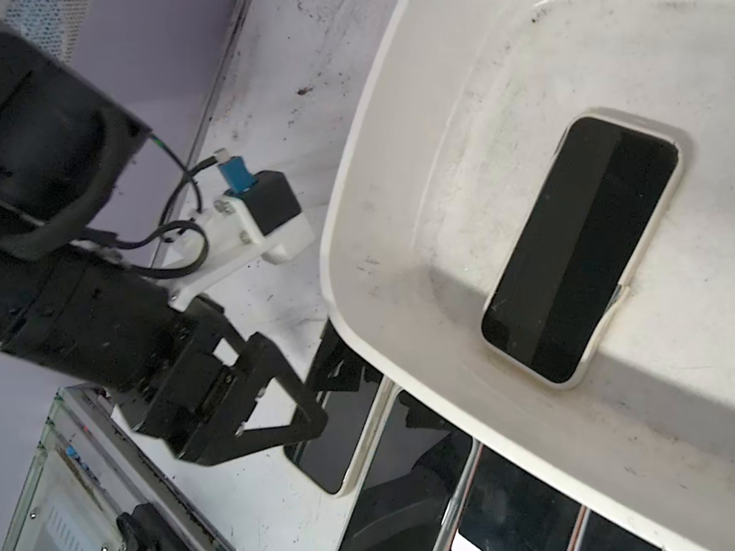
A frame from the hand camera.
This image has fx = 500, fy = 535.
The camera sees the surface at (410,316) at a depth of 34.0 centimeters.
As far as I can tell, the surface at (59,283) is 26.4 centimeters from the camera.
The distance between the lens and the surface at (182,335) is 28.5 centimeters.
Seen from the camera, the surface at (272,252) lies at a depth of 34.0 centimeters.
From the camera's viewpoint, the closer of the surface at (393,70) and the surface at (724,338) is the surface at (724,338).
In camera coordinates, the surface at (481,417) has a depth of 24.1 centimeters.
As the crow flies, the surface at (481,417) to the surface at (393,70) is 21.3 centimeters.
